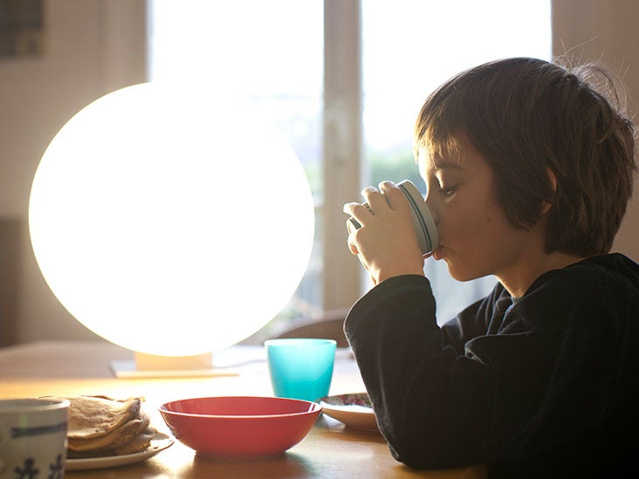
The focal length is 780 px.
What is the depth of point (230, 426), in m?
0.67
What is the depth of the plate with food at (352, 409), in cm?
83.9
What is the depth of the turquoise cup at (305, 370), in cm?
96.6
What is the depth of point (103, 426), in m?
0.65
